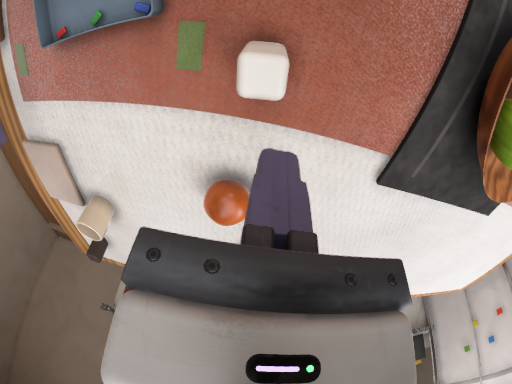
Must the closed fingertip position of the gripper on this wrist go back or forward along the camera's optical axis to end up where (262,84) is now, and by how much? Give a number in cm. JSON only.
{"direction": "forward", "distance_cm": 6.8}

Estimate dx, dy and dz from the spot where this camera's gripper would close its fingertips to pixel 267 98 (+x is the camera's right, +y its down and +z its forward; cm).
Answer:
(0.1, -8.3, 8.1)

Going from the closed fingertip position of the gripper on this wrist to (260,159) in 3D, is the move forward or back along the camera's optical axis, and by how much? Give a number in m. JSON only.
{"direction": "back", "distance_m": 0.021}

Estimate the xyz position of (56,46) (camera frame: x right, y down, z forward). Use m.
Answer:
(-0.334, -0.244, 0.216)

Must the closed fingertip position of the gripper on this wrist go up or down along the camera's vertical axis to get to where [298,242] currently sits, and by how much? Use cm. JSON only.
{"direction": "down", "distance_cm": 2.7}

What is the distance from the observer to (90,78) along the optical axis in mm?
269

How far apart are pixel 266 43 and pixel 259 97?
3.10 inches

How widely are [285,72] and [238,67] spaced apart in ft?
0.146

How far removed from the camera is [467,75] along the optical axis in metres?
0.202

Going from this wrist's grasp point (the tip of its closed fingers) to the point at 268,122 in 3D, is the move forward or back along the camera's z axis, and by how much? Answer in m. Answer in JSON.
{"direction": "forward", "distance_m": 0.196}

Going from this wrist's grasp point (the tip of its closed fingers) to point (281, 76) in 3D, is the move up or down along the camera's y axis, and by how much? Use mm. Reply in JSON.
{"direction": "up", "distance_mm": 99}

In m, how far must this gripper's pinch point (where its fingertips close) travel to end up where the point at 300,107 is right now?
0.213

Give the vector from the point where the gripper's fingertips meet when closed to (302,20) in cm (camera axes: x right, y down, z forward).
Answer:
(4.6, -19.7, 8.4)

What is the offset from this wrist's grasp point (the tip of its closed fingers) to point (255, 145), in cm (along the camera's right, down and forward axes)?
(-1.1, -6.7, 23.4)

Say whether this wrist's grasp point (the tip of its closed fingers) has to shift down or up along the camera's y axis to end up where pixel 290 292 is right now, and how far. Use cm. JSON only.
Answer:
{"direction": "down", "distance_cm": 3.8}

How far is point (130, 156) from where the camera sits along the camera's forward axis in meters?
0.396

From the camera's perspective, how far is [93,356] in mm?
1710

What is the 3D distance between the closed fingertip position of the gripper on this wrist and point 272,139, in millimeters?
236

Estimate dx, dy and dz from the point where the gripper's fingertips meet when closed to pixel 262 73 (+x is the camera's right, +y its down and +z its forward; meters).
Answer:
(-0.004, -0.101, 0.060)
